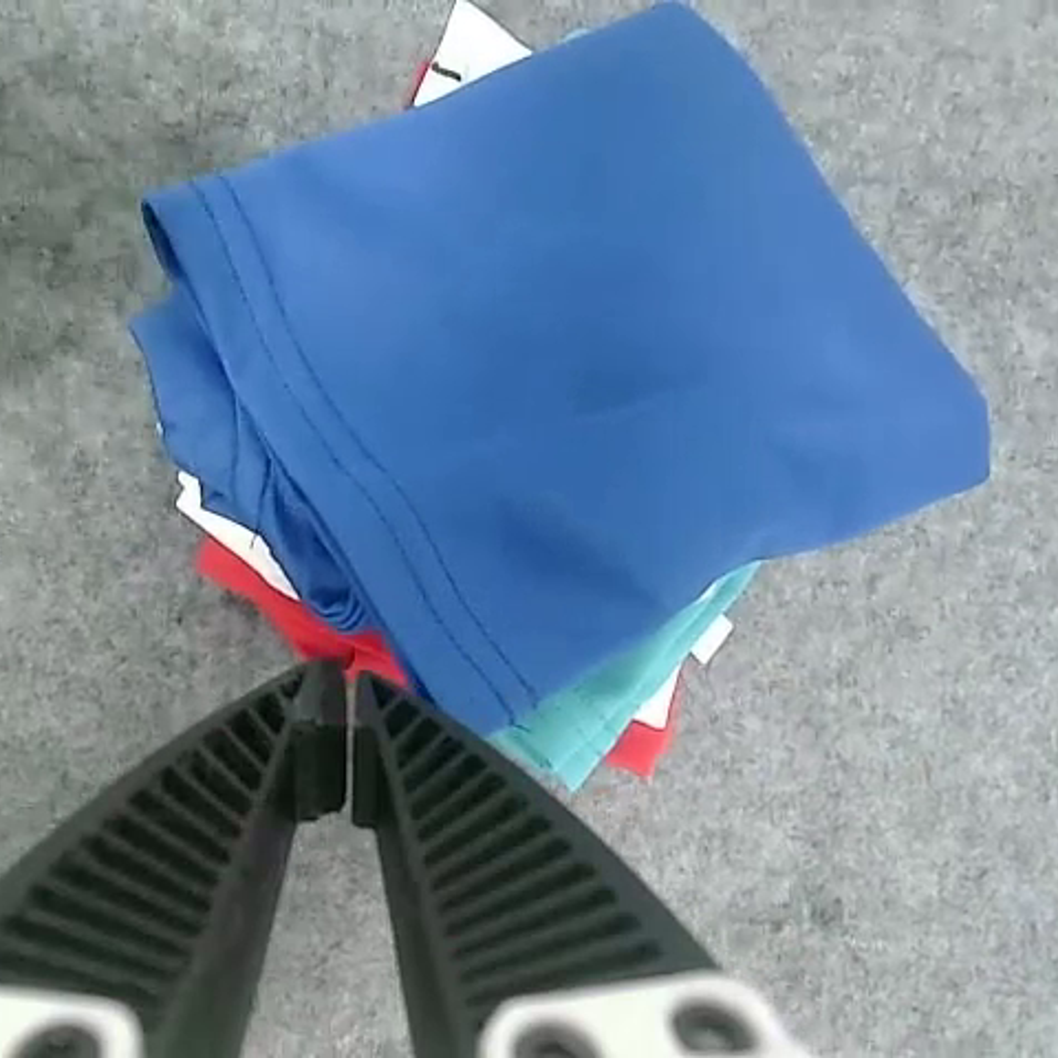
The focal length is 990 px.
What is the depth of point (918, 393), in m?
0.235
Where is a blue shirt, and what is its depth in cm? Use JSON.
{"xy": [567, 373], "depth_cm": 23.0}
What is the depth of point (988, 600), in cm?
35.6
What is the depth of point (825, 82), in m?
0.338
